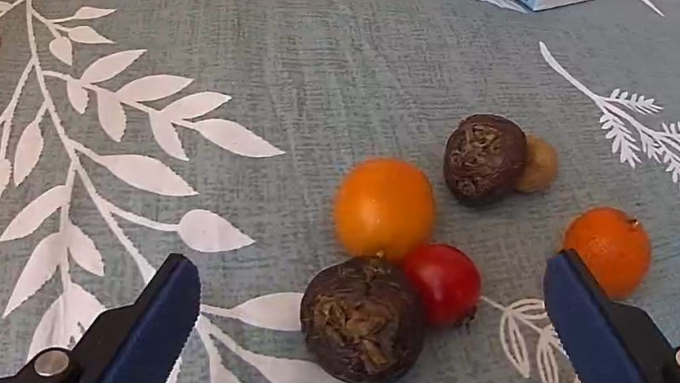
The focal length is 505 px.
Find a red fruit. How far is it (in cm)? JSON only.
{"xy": [442, 282], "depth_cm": 16.1}
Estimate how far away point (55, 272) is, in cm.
15.4
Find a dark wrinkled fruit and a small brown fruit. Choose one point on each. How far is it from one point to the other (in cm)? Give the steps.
Dark wrinkled fruit: at (362, 323), depth ≈ 14.1 cm
Small brown fruit: at (538, 164), depth ≈ 21.6 cm
Gap across the image ≈ 8.7 cm
Depth gap = 21.6 - 14.1 = 7.5 cm
Total distance = √(gap across the image² + depth gap²) = √(8.7² + 7.5²) = 11.5 cm
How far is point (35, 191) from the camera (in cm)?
17.7
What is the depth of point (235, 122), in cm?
22.7
